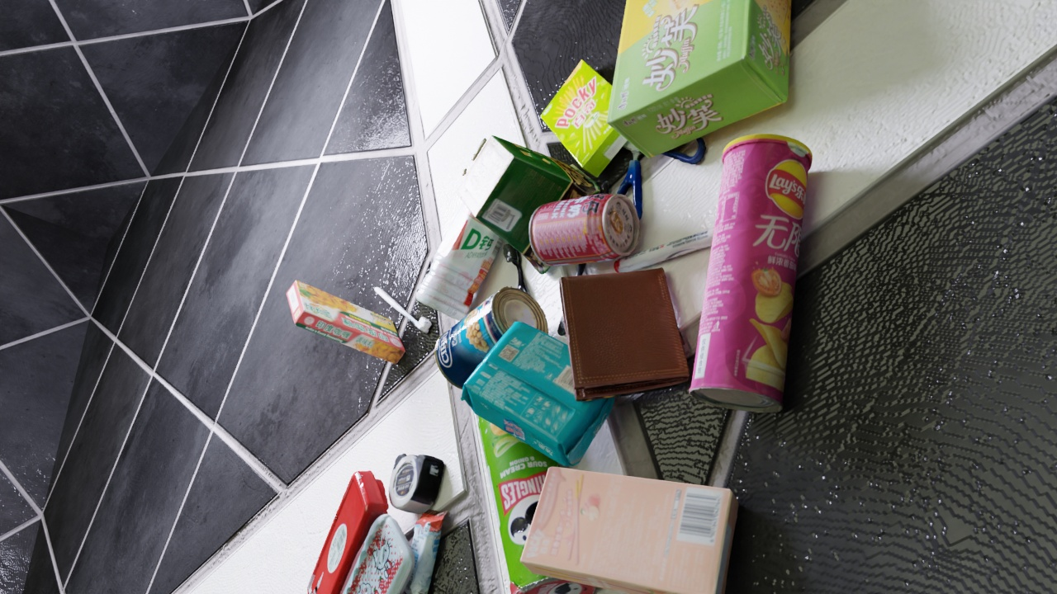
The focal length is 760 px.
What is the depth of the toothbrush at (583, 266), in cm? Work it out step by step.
Opposite edges: (599, 185), (559, 336)
Real size across the line of sight ≈ 16.5 cm
Apparent size = sqrt((599 - 559)^2 + (336 - 185)^2) = 156 px
Distance from the camera = focal length * real size / apparent size = 760 * 16.5 / 156 = 80.4 cm
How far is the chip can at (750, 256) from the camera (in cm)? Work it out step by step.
Opposite edges: (773, 135), (734, 408)
Real size across the line of sight ≈ 21.8 cm
Apparent size = sqrt((773 - 734)^2 + (408 - 135)^2) = 276 px
Distance from the camera = focal length * real size / apparent size = 760 * 21.8 / 276 = 60.0 cm
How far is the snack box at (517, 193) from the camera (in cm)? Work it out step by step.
Opposite edges: (487, 138), (576, 197)
Real size across the line of sight ≈ 12.0 cm
Apparent size = sqrt((576 - 487)^2 + (197 - 138)^2) = 107 px
Distance from the camera = focal length * real size / apparent size = 760 * 12.0 / 107 = 85.2 cm
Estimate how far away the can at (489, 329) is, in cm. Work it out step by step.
Opposite edges: (438, 367), (538, 304)
Real size across the line of sight ≈ 12.7 cm
Apparent size = sqrt((538 - 438)^2 + (367 - 304)^2) = 118 px
Distance from the camera = focal length * real size / apparent size = 760 * 12.7 / 118 = 81.8 cm
